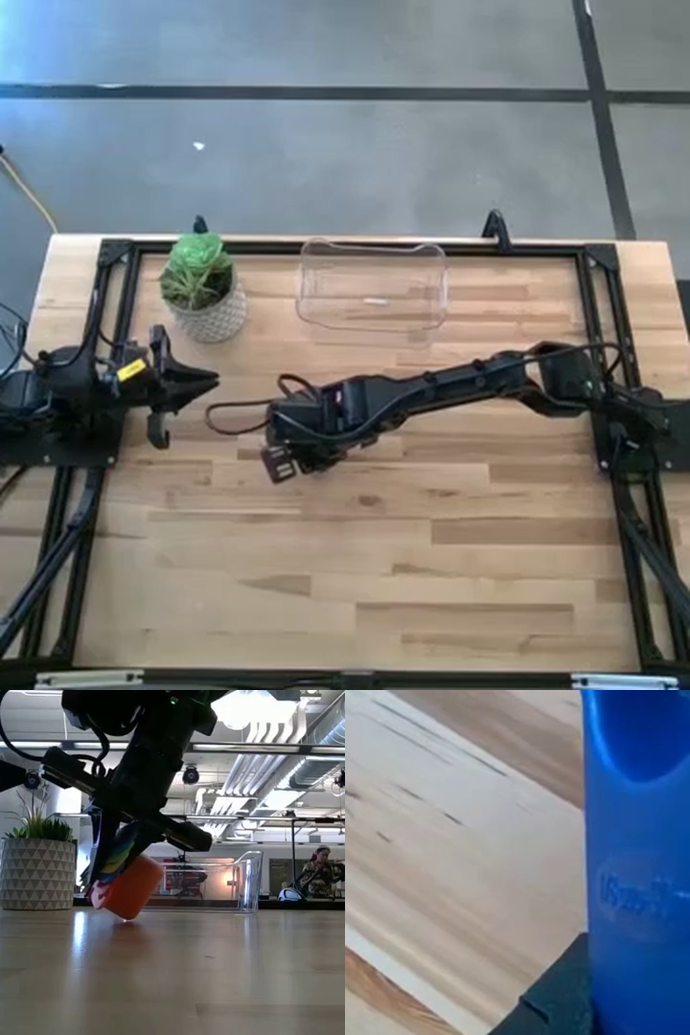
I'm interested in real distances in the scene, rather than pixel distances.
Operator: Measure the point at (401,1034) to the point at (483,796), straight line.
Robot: 9.3 cm
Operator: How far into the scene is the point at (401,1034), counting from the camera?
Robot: 19.5 cm
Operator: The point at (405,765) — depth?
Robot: 17.1 cm
